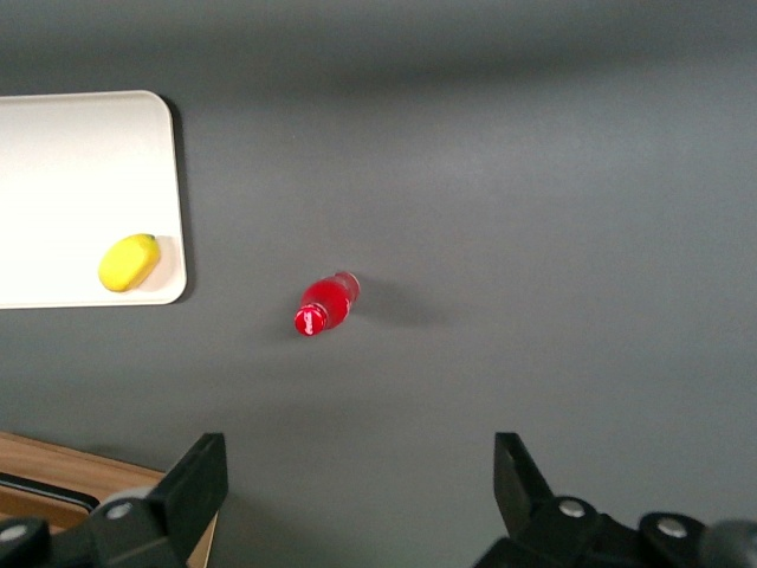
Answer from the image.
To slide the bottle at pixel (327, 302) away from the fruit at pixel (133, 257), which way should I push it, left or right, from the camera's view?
right
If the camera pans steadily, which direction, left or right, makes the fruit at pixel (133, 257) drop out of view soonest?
right
